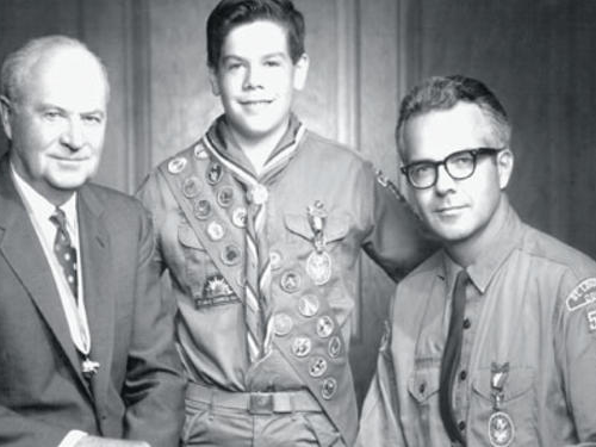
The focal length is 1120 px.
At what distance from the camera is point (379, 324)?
11.0 feet

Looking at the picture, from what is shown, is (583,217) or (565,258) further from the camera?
(583,217)

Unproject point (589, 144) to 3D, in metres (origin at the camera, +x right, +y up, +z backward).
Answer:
(0.84, 0.23, -3.24)

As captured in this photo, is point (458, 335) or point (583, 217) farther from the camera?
point (583, 217)

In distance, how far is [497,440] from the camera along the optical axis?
2.36 metres

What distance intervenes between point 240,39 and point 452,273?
0.75m

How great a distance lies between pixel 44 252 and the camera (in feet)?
7.79

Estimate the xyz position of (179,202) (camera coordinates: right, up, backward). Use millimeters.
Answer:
(-291, 53, -2741)

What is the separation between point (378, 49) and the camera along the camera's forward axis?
3.34m

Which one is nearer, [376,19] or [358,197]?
[358,197]

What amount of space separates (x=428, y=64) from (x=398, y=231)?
0.74 m

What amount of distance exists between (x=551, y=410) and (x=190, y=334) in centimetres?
86

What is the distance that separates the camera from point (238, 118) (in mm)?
2683

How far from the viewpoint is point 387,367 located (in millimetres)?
2602

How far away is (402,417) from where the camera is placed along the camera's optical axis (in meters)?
2.52

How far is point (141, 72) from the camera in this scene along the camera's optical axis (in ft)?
10.9

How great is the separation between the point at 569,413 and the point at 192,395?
87 cm

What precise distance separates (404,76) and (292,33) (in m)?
0.68

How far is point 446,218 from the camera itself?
8.11 ft

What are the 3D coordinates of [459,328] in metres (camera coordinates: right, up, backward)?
(0.35, -0.23, -2.46)

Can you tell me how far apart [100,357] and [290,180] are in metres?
0.67
